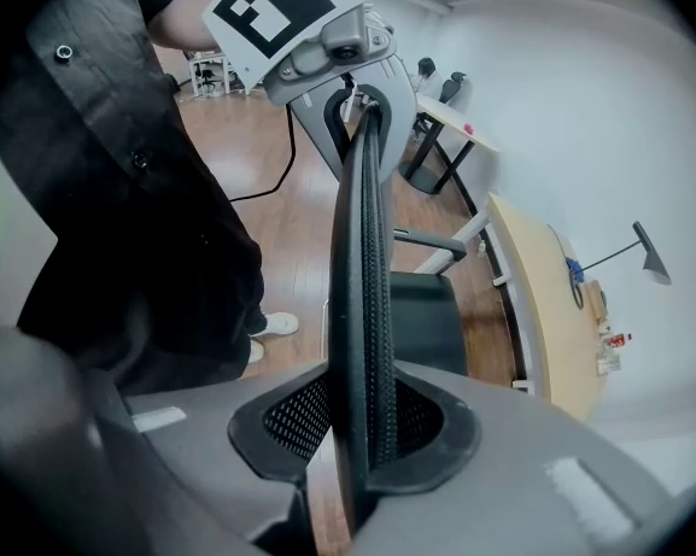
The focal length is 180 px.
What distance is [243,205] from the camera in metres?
1.242

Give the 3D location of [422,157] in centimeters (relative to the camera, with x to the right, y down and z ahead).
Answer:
(83.7, -135.7, 172.3)

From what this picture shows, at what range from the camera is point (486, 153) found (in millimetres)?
1537

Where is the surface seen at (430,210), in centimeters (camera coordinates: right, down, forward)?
(84.2, -69.2, 170.3)

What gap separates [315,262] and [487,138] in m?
1.941

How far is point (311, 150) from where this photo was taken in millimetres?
1654

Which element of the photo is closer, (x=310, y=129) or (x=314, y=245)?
(x=310, y=129)

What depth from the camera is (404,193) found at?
5.603ft

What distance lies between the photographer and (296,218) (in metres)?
1.288

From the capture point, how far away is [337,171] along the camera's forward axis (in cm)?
15.0

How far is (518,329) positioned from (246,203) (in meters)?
2.557

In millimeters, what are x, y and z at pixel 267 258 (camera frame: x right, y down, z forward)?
(-524, -122, 1129)

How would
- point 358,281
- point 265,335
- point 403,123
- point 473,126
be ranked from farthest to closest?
1. point 473,126
2. point 265,335
3. point 403,123
4. point 358,281

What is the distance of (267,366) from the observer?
0.900m

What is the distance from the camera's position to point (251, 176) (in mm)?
1384

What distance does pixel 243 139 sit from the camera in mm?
1582

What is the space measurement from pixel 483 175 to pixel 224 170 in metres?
2.753

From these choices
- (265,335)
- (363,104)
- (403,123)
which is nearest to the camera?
(403,123)

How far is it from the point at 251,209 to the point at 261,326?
3.011 feet

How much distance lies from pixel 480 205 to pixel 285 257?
2.142 meters

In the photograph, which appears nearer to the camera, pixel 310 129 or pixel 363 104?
pixel 310 129

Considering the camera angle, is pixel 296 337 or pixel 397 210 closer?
pixel 296 337

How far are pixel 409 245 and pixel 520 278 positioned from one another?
38.71 inches
